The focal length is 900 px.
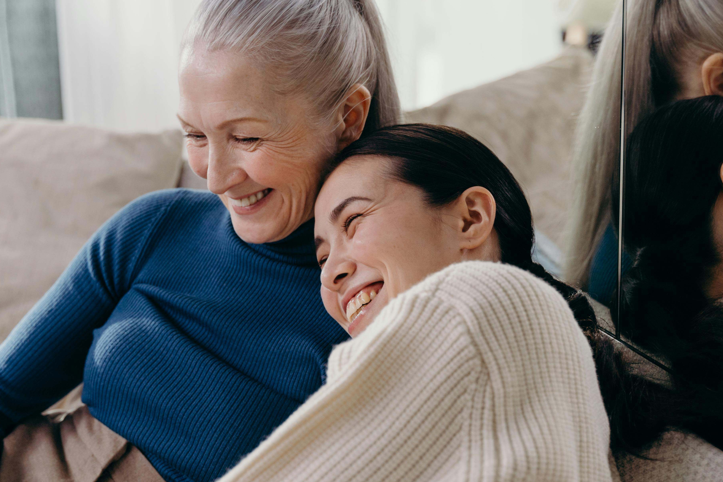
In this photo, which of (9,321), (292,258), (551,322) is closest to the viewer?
(551,322)

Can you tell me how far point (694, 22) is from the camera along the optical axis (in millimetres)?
972

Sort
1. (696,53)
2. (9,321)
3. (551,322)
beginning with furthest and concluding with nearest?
(9,321) > (696,53) > (551,322)

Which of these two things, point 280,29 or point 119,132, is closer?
point 280,29

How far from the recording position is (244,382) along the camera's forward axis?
3.59 feet

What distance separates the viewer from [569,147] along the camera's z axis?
4.14 feet

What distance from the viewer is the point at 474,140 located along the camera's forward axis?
40.8 inches

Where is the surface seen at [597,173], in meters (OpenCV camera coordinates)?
(0.30, -0.09, 1.16)

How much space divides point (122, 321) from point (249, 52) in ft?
1.27

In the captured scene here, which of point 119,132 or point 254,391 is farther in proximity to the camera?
point 119,132

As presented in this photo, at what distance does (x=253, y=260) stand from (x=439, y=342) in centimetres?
50

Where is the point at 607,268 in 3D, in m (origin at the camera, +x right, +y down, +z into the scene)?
(0.30, 0.03, 1.12)

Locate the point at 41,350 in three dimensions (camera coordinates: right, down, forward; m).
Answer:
(-0.44, 0.15, 1.22)

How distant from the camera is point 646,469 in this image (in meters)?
0.90

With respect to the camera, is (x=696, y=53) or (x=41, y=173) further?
(x=41, y=173)

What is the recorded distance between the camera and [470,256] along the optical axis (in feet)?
3.14

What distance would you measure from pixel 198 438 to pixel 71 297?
300mm

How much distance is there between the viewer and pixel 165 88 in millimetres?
2524

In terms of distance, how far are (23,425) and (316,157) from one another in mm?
584

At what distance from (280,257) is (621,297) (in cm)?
42

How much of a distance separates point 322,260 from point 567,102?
0.51 meters

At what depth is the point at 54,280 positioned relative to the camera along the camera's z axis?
168 centimetres

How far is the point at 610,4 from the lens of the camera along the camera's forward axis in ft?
3.87
